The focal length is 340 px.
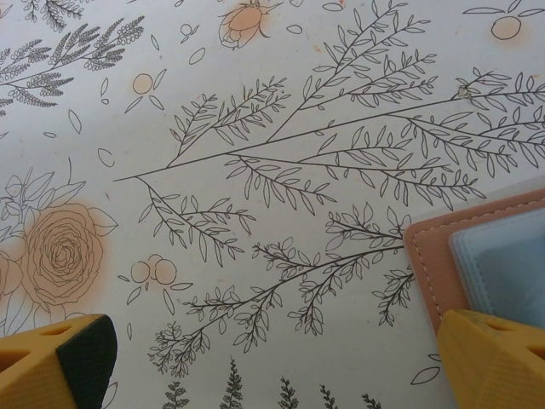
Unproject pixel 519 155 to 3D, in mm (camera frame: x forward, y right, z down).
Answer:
(101, 76, -15)

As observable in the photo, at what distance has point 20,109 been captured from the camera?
0.503ft

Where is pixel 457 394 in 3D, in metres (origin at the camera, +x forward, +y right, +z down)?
(0.085, 0.049, 0.049)

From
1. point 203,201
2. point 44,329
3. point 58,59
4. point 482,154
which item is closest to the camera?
point 44,329

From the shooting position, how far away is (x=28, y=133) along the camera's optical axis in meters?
0.150

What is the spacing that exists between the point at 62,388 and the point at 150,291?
0.052 meters

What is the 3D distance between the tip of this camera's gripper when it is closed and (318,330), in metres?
0.021

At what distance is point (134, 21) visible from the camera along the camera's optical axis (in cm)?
14.5

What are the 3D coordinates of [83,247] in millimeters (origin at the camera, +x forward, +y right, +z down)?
(134, -75, 17)

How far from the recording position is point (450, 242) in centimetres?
10.1

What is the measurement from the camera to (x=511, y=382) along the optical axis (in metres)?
0.066

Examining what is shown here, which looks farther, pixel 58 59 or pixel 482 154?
pixel 58 59

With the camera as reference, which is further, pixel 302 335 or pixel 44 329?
pixel 302 335

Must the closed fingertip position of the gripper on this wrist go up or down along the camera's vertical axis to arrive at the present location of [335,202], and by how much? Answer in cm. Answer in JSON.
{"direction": "up", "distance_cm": 3.6}

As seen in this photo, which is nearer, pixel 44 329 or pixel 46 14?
pixel 44 329

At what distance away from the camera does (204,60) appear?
0.436 feet

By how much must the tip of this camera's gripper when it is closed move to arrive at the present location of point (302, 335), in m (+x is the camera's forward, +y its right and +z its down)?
(0.015, 0.009, 0.008)

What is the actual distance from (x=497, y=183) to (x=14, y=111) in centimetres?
19.8

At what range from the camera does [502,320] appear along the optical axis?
81mm

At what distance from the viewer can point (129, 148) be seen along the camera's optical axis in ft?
0.444

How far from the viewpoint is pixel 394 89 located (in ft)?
0.371

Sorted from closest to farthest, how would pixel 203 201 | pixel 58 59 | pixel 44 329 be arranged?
1. pixel 44 329
2. pixel 203 201
3. pixel 58 59

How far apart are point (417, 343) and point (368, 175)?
0.054 m

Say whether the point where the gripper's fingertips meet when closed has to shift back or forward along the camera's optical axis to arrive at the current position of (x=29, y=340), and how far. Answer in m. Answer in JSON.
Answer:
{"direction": "back", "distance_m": 0.018}

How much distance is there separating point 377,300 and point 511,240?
4.1cm

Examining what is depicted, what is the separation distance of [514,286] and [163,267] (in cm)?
11.1

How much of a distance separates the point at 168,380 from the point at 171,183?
0.233ft
